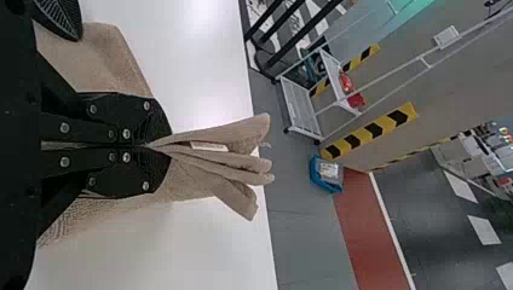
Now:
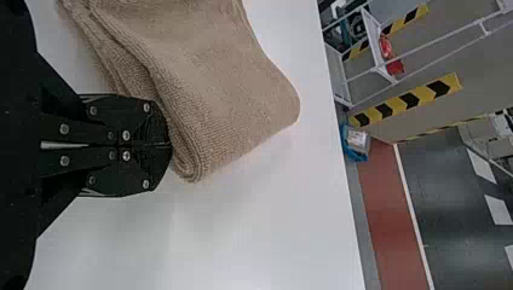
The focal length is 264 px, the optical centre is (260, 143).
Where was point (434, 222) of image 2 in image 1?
[420, 249]
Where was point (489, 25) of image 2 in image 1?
[431, 60]
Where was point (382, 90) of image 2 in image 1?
[348, 122]
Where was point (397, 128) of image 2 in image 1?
[367, 157]
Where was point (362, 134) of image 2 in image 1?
[334, 166]
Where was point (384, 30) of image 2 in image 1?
[343, 68]
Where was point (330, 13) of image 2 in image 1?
[296, 54]
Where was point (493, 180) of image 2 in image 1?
[473, 200]
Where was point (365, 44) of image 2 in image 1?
[328, 80]
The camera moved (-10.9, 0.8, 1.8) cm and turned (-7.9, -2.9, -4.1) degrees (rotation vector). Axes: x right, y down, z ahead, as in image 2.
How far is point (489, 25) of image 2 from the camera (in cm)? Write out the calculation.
In image 1: (431, 60)
Lens distortion: small
Without the rotation = (431, 60) rotated by (7.9, 2.9, 4.1) degrees = (468, 28)
Shift in x = 468 - 489 = -21 px
Pixels from centre = 468 - 260 = 208 px
Depth = (focal length · move right - pixels from centre · move ahead) / shift = (264 · (-10.9) - 208 · 1.8) / (-21) = (-2877.6 - 374.4) / (-21) = -3252 / (-21) = 154.9 cm
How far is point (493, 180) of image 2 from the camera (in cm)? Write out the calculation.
In image 1: (473, 200)
Lens distortion: small
Without the rotation = (473, 200) rotated by (7.9, 2.9, 4.1) degrees = (487, 180)
Shift in x = 487 - 493 = -6 px, too small to triangulate
Depth by eye ≈ 630.5 cm
